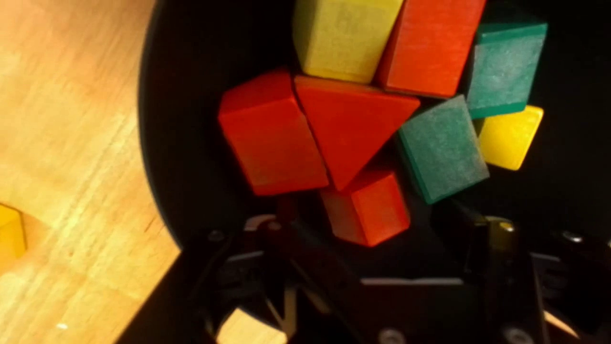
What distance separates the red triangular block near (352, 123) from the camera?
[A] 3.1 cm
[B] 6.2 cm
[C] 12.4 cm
C
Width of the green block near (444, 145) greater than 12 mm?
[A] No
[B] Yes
B
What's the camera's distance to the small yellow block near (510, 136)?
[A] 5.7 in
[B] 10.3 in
A
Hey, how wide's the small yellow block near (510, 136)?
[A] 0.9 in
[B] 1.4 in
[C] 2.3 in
A
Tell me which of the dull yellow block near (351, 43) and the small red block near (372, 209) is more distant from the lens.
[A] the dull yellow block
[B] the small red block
B
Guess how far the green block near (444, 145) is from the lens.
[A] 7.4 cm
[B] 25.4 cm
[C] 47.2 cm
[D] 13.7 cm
D
